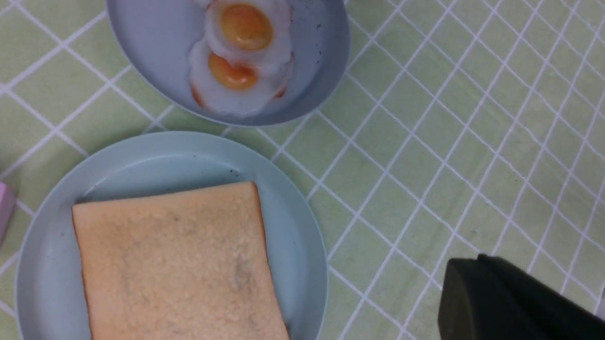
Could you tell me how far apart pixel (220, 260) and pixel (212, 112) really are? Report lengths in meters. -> The direct distance between pixel (220, 260) and pixel (212, 112) works out to 0.112 meters.
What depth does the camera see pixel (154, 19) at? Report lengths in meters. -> Pixel (154, 19) appears at a camera distance of 0.344 meters.
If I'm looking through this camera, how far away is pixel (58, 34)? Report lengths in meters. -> From where the picture was taken, pixel (58, 34) is about 0.318 meters away.
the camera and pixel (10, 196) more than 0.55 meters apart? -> No
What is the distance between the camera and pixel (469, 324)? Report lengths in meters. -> The distance between the lens and pixel (469, 324) is 0.091 meters.
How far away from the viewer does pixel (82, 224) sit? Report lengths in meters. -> The distance from the camera to pixel (82, 224) is 0.269 meters.
